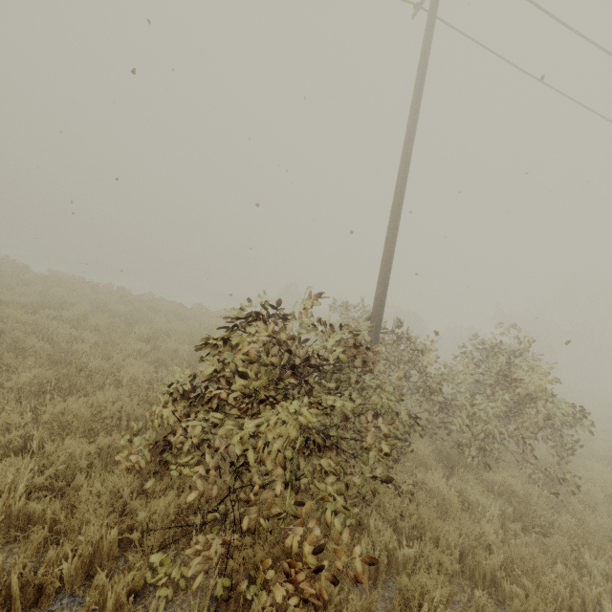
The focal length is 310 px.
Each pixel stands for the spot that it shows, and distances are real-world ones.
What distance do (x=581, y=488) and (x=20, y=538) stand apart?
8926mm

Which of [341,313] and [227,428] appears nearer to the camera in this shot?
[227,428]

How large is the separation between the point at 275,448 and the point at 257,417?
0.53m

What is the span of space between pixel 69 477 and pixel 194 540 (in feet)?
6.34

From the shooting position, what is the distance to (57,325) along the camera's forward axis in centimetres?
852

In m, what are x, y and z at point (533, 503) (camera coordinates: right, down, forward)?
(3.86, 3.35, 5.20)

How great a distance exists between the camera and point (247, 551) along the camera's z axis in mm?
2865

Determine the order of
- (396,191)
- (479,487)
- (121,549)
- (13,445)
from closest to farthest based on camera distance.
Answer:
(121,549)
(13,445)
(479,487)
(396,191)

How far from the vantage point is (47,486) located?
3.65 meters

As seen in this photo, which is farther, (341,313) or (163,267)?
(163,267)

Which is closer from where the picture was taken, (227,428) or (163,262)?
(227,428)

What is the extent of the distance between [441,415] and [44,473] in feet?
29.5

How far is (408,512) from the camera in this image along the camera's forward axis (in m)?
4.30

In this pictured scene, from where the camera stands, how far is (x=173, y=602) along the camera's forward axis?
106 inches

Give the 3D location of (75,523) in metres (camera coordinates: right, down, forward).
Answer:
(-2.15, 2.03, 2.85)

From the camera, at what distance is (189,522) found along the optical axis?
11.1 ft

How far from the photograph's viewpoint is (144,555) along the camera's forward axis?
10.3 ft

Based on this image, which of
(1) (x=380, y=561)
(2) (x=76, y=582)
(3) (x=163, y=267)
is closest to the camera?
(2) (x=76, y=582)

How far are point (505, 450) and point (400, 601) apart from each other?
616 centimetres

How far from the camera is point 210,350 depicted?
305 centimetres

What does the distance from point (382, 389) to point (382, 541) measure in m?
1.79

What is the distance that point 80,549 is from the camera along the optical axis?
2.65 m
